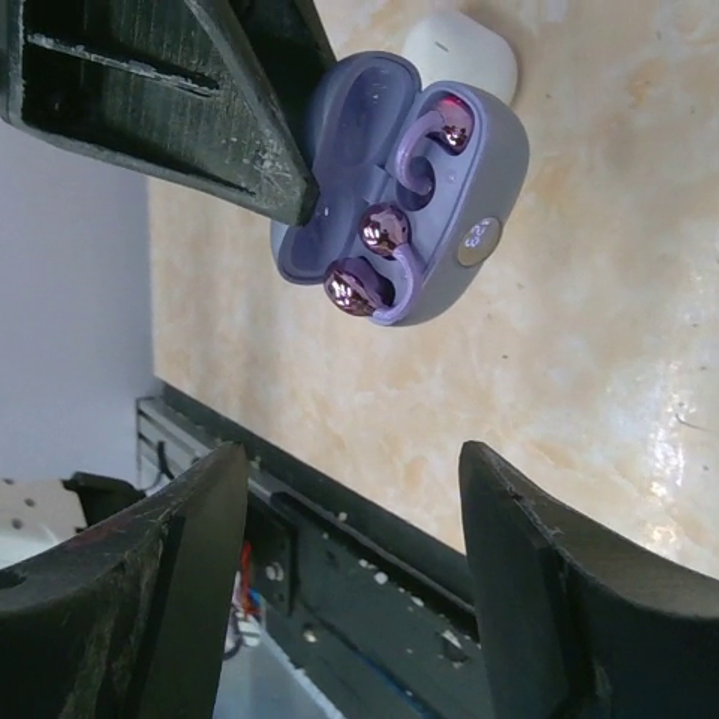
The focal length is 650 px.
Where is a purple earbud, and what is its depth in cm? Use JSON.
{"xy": [447, 123], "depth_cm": 14.9}
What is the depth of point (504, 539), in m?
0.105
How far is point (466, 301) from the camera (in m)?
0.307
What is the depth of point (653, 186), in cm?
22.5
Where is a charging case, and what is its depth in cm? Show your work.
Position in the image: (372, 98)
Edge pixels: (308, 156), (500, 236)
Span in the image = √((500 − 308)² + (236 − 156)²) = 208 px
True span ≈ 5.2 cm
Depth = focal length × true span ÷ span in the image = 650 × 5.2 ÷ 208 = 16.2 cm
